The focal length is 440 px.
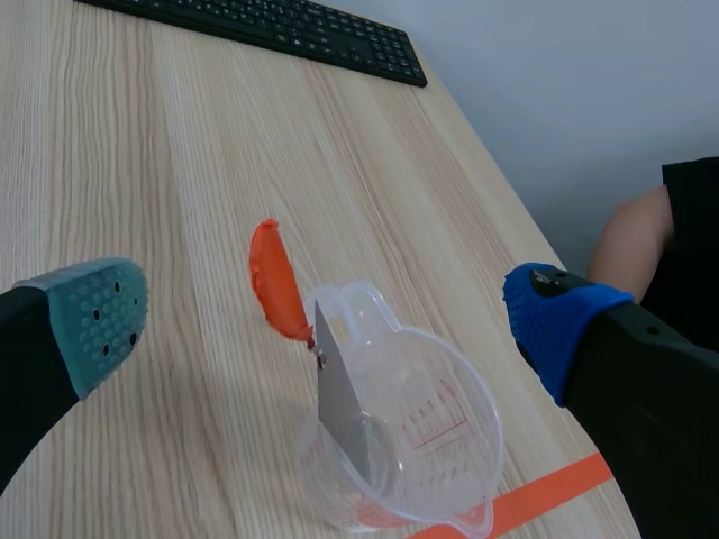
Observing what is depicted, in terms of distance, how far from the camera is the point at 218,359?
0.269 metres

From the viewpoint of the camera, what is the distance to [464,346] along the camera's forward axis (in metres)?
0.362

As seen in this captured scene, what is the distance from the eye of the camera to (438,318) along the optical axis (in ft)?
1.207

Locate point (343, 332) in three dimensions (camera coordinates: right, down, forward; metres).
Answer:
(-0.012, 0.033, 0.221)

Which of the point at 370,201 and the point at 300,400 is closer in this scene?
the point at 300,400

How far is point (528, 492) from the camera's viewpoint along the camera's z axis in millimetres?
306

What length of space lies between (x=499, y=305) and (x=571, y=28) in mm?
463

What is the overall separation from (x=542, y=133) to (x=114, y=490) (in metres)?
0.740

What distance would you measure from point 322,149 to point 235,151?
90mm

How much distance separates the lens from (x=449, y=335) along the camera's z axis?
362 mm

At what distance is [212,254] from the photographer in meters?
0.311

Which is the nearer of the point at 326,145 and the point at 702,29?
the point at 326,145

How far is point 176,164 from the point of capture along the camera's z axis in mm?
344

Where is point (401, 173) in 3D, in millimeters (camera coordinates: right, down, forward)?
(37, -99, 466)

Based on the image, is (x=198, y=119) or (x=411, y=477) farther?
(x=198, y=119)

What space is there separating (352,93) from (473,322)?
1.010ft

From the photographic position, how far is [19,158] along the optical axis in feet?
0.949
